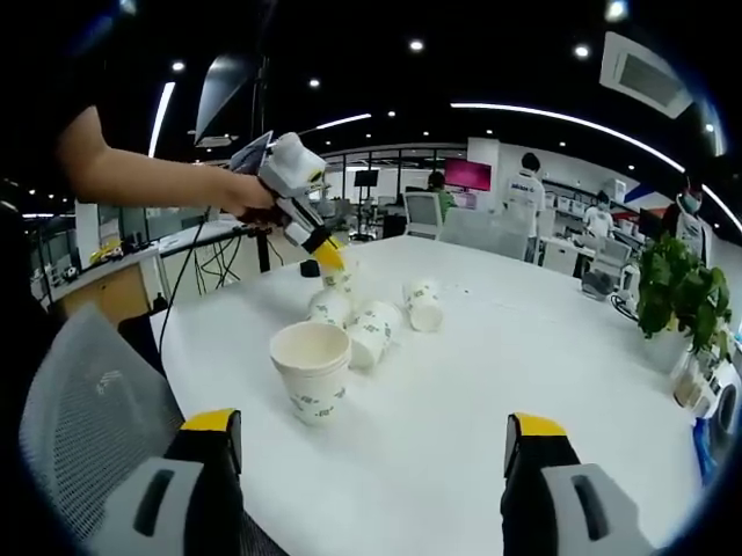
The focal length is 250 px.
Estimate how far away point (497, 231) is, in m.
1.013
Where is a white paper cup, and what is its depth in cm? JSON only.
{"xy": [375, 327], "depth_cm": 30.9}
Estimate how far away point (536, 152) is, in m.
3.476
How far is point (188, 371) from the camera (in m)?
0.272
